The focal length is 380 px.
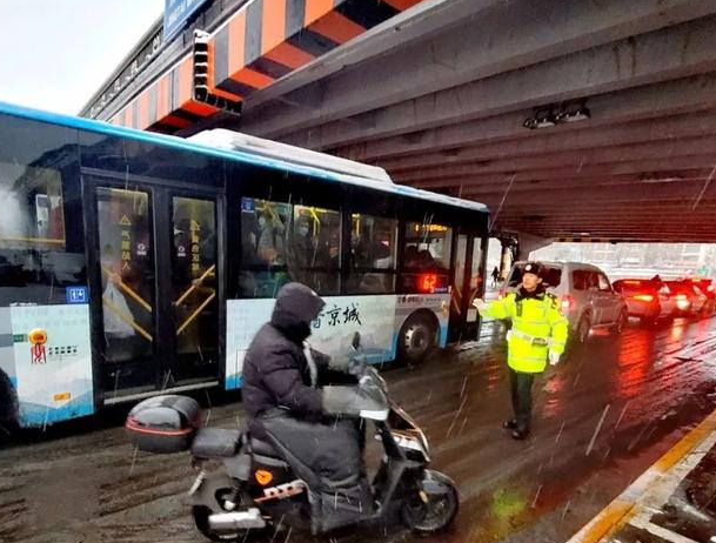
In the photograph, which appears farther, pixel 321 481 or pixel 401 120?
pixel 401 120

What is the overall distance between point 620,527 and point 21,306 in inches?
222

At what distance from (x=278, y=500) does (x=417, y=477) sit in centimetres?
100

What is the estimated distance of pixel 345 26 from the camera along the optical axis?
417 cm

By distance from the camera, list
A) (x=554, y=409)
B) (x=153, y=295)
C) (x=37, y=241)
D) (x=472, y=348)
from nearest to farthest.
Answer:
(x=37, y=241) < (x=153, y=295) < (x=554, y=409) < (x=472, y=348)

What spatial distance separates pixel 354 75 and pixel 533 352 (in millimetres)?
5068

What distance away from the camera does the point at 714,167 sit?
7795 millimetres

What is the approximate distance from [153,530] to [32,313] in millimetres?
2467

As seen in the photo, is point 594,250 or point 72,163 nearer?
point 72,163

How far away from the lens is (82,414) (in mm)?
4122

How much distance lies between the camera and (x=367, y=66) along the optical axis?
19.9 feet

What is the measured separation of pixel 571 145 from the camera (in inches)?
280

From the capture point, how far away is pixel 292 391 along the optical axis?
235 centimetres

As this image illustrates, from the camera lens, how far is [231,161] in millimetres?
4997

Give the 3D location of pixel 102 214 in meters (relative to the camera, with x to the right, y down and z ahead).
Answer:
(-2.84, -0.64, 4.26)

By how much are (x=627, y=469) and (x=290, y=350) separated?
12.6ft

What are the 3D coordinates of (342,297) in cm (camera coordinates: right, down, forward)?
(-24, 43, 608)

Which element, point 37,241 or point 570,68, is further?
point 570,68

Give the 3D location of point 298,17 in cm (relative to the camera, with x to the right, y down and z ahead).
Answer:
(-70, -298, 443)

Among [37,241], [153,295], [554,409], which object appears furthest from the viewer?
[554,409]

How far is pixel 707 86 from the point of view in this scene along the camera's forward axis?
485 centimetres

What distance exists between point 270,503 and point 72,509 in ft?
5.92

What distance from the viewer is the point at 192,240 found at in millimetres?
4870
